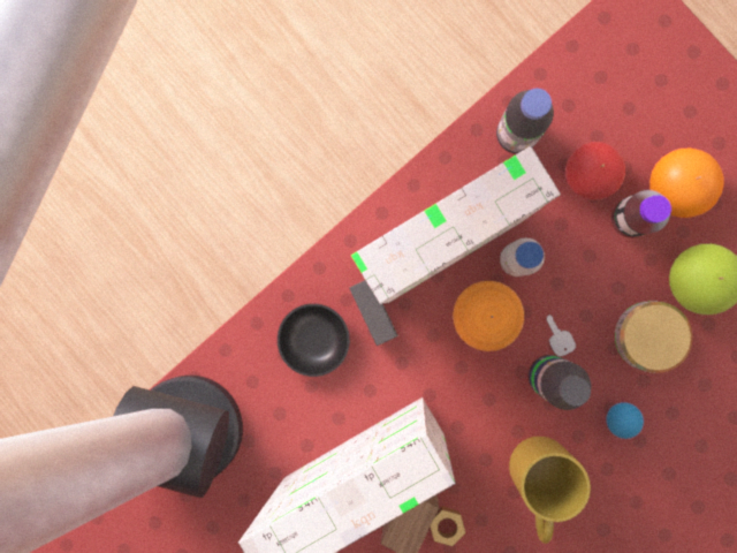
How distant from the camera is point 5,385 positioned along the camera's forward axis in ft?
6.17

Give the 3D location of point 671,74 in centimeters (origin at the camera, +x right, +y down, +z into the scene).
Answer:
(37.6, -25.0, 100.9)

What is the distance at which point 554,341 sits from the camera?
1.00m

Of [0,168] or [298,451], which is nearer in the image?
[0,168]

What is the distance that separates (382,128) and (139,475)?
127.0cm

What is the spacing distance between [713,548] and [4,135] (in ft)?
3.09

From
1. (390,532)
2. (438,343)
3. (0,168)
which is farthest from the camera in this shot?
(438,343)

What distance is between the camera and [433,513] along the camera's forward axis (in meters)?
0.95

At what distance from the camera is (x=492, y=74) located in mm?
1839

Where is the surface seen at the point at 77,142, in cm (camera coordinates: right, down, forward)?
(-67.3, -31.1, 188.7)

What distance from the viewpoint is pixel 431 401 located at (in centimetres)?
101.4

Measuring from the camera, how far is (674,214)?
96.5cm

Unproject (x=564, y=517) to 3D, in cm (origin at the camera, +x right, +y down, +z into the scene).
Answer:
(21.5, 26.5, 89.4)

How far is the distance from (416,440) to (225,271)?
1188mm

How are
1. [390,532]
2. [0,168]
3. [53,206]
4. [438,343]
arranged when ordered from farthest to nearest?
[53,206], [438,343], [390,532], [0,168]

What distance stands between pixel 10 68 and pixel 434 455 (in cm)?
50.5

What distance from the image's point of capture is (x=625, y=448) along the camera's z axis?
1.00 m

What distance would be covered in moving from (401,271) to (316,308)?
0.28 m

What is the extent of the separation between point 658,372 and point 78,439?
2.182 ft

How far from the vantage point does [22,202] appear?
37.5 cm

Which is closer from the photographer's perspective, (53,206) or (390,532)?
(390,532)

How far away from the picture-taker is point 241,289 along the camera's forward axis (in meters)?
1.86

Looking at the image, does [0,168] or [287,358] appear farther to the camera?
[287,358]
